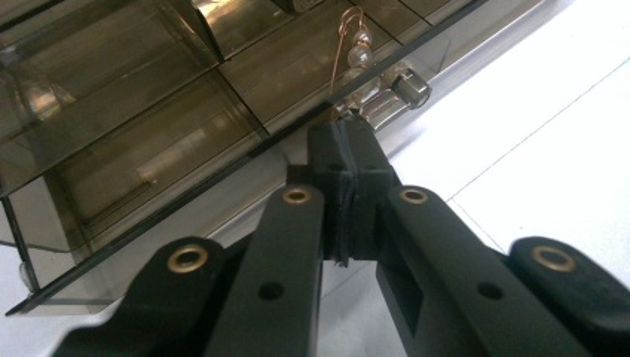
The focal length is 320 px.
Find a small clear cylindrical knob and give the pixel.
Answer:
(409,87)

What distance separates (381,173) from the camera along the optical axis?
0.079 metres

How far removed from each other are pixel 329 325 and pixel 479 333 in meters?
0.064

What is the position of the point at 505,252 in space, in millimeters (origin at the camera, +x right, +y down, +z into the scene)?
(62, 24, 104)

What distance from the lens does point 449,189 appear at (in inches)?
4.47

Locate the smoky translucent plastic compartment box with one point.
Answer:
[147,112]

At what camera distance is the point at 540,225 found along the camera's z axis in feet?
0.349

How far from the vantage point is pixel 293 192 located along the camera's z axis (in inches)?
3.00

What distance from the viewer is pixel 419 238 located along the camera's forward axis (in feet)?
0.201

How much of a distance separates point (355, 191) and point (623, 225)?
0.309ft

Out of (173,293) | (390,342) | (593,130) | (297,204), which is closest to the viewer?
(173,293)

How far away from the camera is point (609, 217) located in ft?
0.347

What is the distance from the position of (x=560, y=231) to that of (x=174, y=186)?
13.6 cm

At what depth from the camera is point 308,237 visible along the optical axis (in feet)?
0.203

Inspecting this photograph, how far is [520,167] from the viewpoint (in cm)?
11.5

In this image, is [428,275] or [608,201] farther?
[608,201]

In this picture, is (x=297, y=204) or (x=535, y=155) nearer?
(x=297, y=204)

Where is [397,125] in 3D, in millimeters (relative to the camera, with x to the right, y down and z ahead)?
(32, -20, 125)
